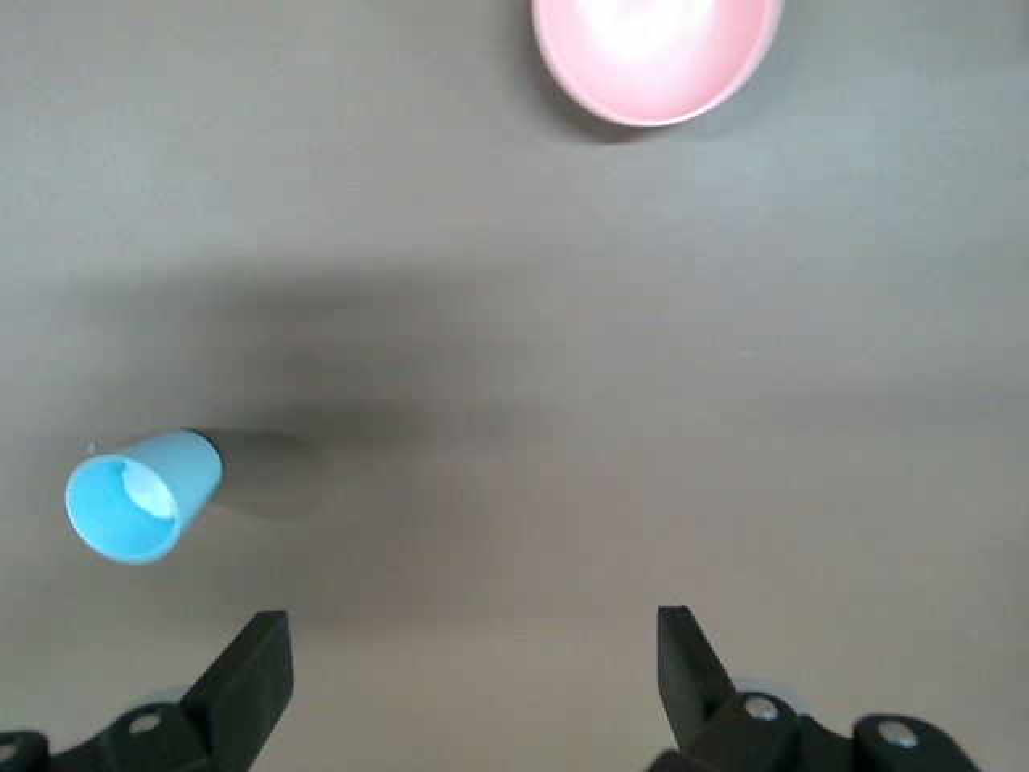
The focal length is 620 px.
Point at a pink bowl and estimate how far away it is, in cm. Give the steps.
Location: (645, 63)
Edge pixels: (547, 63), (758, 63)
Apparent size = 758 − 547 = 211 px
Actual size ≈ 12.0 cm
Distance from the camera = focal length × actual size ÷ apparent size = 620 × 12.0 ÷ 211 = 35.3 cm
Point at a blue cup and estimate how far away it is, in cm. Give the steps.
Location: (134, 497)
Edge pixels: (130, 445), (167, 552)
Apparent size = √((167 − 130)² + (552 − 445)²) = 113 px
Actual size ≈ 7.6 cm
Distance from the camera = focal length × actual size ÷ apparent size = 620 × 7.6 ÷ 113 = 41.7 cm
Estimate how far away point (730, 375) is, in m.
0.455
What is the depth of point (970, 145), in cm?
40.6
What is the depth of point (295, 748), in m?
0.567
